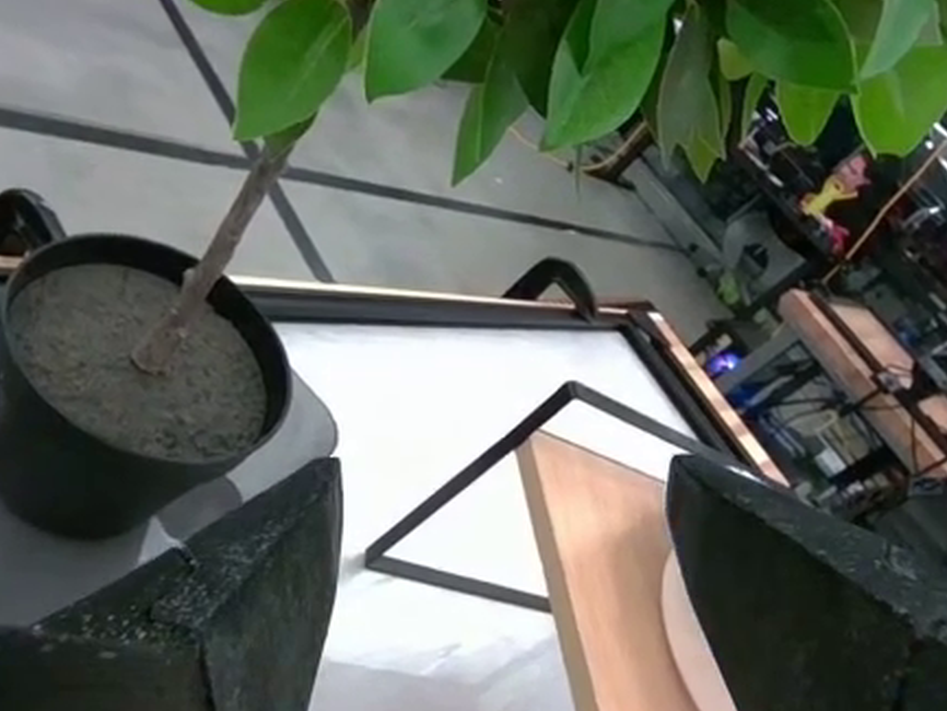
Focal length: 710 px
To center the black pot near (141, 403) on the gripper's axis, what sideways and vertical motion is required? The alignment correction needed for the black pot near (141, 403) in gripper coordinates is 0.133 metres left and 0.057 metres down.
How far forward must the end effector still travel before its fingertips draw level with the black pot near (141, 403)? Ignoring sideways offset, the black pot near (141, 403) is ahead of the fingertips along the tool axis by 0.167 metres.
